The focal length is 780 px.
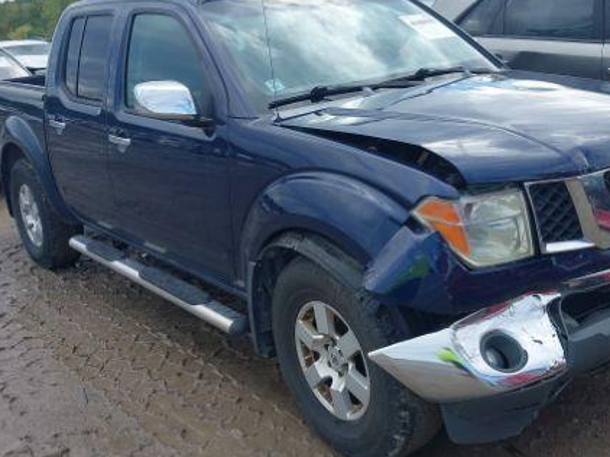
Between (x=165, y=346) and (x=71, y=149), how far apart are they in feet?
4.61

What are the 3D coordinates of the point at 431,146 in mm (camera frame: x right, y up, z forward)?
(440, 284, 2715)

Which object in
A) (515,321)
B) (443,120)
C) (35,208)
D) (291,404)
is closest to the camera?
(515,321)

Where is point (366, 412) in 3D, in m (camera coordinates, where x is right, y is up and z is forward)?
(0.23, -0.69, 2.95)

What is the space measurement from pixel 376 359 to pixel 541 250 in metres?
0.66

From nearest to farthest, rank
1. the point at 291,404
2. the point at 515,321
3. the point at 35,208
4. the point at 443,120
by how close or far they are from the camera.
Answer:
1. the point at 515,321
2. the point at 443,120
3. the point at 291,404
4. the point at 35,208

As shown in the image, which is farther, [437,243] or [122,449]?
[122,449]

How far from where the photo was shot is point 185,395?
3870 mm

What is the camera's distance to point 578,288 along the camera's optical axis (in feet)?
8.70

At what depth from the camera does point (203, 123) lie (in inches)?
141

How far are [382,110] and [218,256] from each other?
1087mm

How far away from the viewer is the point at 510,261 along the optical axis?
102 inches

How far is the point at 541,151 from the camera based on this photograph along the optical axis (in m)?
2.68

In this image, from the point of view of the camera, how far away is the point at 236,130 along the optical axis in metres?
3.44

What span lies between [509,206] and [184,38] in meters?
2.00

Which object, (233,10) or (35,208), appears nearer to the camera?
(233,10)

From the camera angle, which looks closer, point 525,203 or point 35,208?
point 525,203

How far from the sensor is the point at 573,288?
104 inches

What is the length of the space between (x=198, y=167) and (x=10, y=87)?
3.02 meters

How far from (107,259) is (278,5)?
1.84 m

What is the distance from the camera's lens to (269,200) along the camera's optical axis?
3182 mm

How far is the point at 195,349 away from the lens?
4.37 m

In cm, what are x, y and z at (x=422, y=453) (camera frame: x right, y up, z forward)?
(48, -91, 318)
